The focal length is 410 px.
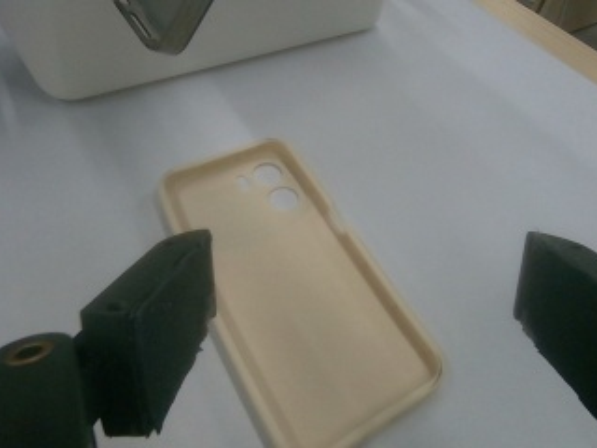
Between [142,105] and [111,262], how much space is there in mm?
118

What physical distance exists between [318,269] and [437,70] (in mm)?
210

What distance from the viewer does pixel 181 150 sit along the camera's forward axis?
25.5 centimetres

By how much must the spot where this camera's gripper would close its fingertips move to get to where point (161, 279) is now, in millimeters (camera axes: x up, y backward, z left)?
(-4, 35, 42)

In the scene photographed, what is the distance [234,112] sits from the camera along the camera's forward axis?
276mm

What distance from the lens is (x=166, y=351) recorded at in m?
0.08

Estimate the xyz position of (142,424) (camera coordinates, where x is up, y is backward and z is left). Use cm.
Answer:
(-3.4, -7.0, 2.6)

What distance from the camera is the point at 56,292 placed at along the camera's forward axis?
0.20 metres

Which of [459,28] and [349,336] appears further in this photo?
[459,28]

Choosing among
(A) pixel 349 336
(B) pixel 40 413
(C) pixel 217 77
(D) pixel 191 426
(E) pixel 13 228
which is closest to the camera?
(B) pixel 40 413

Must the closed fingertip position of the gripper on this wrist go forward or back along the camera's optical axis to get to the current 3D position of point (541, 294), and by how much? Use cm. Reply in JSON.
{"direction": "back", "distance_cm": 2.6}

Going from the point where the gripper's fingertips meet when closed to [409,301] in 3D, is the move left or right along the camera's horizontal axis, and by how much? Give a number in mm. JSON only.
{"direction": "right", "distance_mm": 39}

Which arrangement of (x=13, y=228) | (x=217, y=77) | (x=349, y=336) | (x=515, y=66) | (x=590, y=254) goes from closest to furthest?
1. (x=590, y=254)
2. (x=349, y=336)
3. (x=13, y=228)
4. (x=217, y=77)
5. (x=515, y=66)

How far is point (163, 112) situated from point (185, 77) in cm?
3.9

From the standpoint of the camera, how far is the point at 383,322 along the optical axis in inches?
7.67

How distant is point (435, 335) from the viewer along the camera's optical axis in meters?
0.19

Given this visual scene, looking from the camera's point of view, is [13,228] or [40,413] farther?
[13,228]

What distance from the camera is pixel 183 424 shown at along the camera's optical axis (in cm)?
16.8

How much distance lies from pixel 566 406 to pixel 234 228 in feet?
0.60

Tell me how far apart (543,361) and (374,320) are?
84mm

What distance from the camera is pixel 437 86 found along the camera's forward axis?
0.31 meters

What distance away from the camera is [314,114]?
279mm

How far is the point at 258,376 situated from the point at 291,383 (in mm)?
15

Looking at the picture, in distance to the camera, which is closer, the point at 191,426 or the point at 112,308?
the point at 112,308

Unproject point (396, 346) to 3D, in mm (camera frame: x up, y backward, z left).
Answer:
(-58, -188, -46)

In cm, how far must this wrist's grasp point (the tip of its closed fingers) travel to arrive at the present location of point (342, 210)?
12.4

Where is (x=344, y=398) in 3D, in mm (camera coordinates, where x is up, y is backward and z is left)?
(-76, -175, -20)
